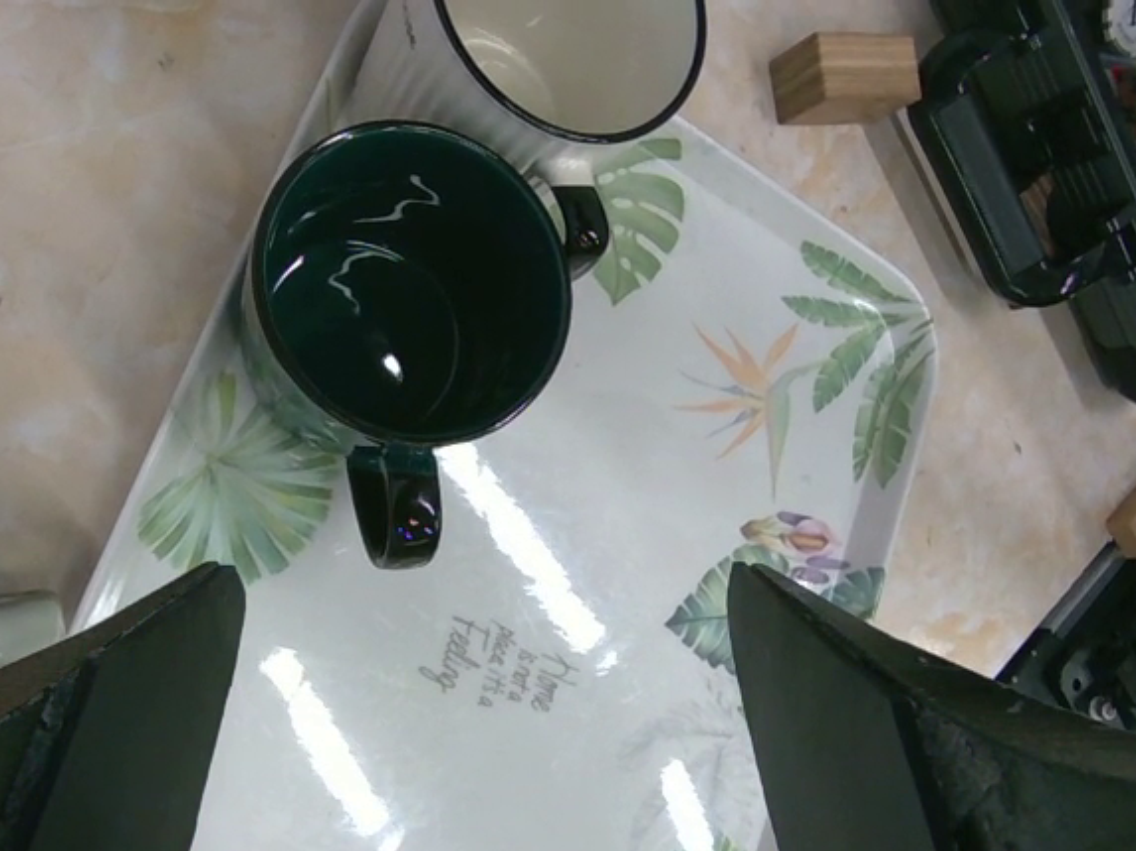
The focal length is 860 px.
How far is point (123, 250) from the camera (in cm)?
28.7
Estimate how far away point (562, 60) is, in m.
0.306
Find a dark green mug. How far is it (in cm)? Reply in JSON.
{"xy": [413, 268], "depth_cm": 30.6}
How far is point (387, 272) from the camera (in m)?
0.304
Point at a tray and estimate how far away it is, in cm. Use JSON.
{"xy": [482, 768], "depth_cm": 32.4}
